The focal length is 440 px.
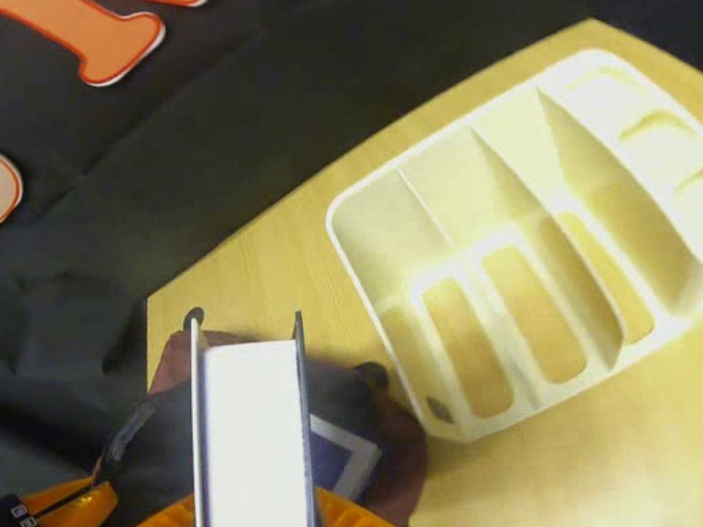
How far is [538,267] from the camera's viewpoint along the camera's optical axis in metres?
0.457

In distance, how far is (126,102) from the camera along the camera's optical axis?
43.5 centimetres

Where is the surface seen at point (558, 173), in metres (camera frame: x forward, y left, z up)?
(0.435, -0.241, 0.120)

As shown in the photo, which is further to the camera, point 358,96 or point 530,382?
point 358,96

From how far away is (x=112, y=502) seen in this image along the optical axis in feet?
0.760

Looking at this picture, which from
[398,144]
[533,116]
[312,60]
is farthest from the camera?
[398,144]

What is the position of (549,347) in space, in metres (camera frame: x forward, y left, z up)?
(0.423, -0.222, -0.092)

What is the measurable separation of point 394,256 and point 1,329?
2.550 feet

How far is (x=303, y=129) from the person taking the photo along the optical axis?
598mm

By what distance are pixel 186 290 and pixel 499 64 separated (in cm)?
74.9

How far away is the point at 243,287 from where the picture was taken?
70.2 centimetres

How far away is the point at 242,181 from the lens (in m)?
0.645

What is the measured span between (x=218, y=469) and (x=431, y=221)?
37.1 cm

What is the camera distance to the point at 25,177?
0.452 metres

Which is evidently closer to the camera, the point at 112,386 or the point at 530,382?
the point at 530,382

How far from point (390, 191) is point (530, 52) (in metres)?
0.499

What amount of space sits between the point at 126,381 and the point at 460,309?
2.303 ft

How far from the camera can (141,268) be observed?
72.5cm

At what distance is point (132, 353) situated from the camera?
2.610 feet

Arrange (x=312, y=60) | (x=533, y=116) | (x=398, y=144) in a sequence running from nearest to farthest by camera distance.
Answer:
1. (x=533, y=116)
2. (x=312, y=60)
3. (x=398, y=144)

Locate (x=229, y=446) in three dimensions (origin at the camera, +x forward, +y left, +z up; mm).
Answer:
(103, 32, -57)

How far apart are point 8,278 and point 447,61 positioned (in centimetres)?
84.1

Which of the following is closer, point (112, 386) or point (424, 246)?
point (424, 246)
